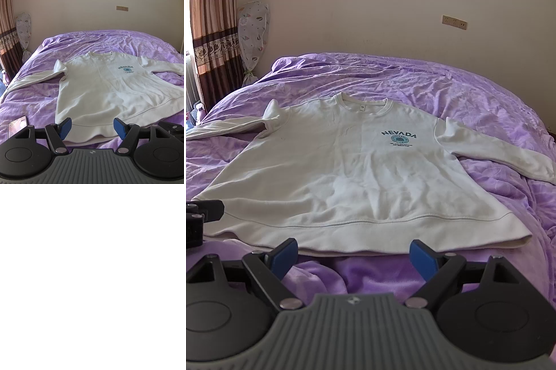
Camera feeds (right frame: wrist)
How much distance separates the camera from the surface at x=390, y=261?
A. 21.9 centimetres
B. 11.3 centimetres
A. 21.9 centimetres
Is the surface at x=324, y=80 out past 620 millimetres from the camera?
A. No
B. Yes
B. Yes
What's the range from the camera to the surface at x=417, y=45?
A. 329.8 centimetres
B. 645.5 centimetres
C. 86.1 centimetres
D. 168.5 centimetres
D. 168.5 centimetres
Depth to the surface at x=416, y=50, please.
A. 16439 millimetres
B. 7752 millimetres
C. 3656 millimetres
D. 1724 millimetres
D. 1724 millimetres
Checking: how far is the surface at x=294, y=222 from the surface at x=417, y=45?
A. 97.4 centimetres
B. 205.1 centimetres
B. 205.1 centimetres
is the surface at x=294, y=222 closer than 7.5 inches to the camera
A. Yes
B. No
B. No
